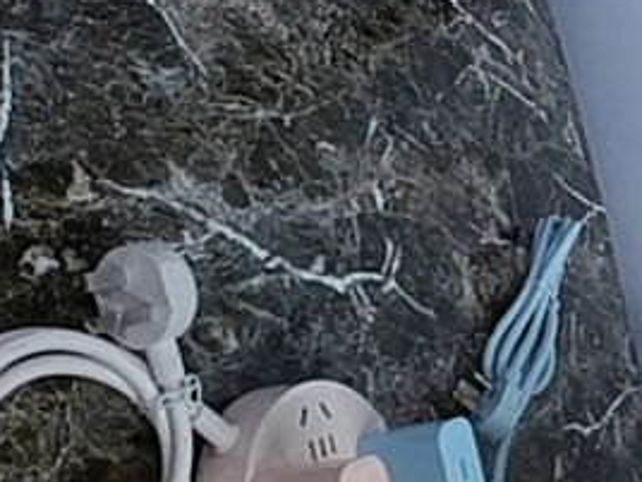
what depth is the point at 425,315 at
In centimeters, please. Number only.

46.4

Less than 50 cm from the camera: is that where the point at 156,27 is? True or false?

true

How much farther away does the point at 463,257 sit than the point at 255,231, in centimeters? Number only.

14.8

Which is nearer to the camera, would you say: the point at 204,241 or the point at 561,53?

point at 204,241

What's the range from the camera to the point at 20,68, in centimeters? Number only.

28.9

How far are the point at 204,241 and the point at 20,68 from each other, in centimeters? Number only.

10.6

